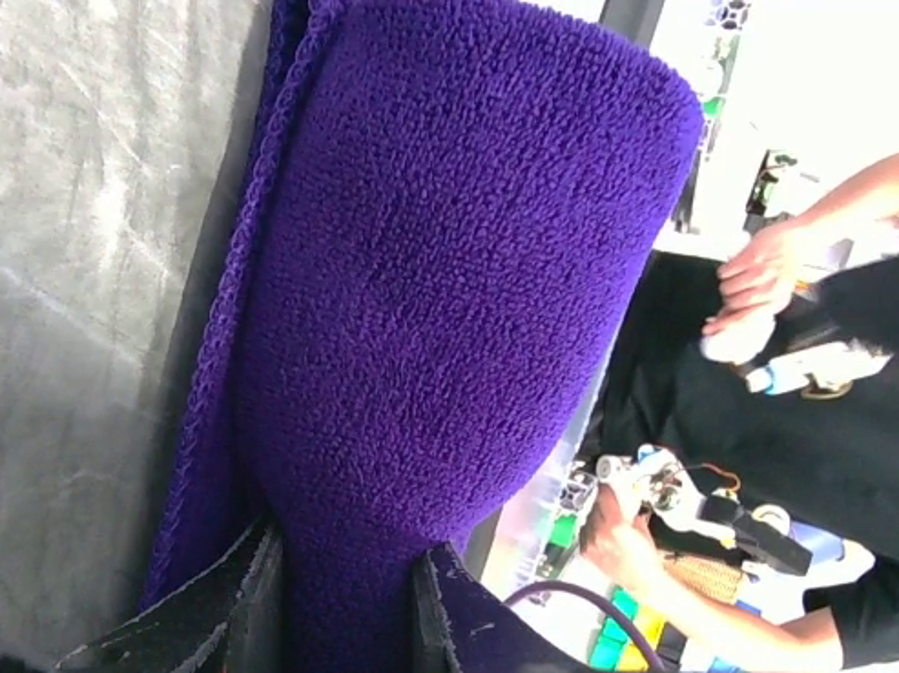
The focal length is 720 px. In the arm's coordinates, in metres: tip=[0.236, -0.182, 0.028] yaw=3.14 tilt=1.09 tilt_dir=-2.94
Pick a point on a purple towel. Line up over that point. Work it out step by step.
Purple towel: at (473, 163)
Where the gripper would land: (253, 484)
Error right in the image ≈ 0.019 m
Error up in the image ≈ 0.071 m
Image right, in the arm's axes = (cos(yaw), sin(yaw)) = (cos(3.14), sin(3.14)) = (-1.000, 0.002)
Image up, in the arm's axes = (-sin(yaw), cos(yaw)) = (-0.002, -1.000)
Move = error right · image right + error up · image up = 0.019 · (-1.000, 0.002) + 0.071 · (-0.002, -1.000) = (-0.019, -0.071) m
Target = tip + move = (0.236, -0.182) + (-0.019, -0.071) = (0.217, -0.253) m
Length of the move = √((-0.019)² + (-0.071)²) = 0.073 m
Lined up before the move (within 0.02 m)? 0.073 ≥ 0.02, so no
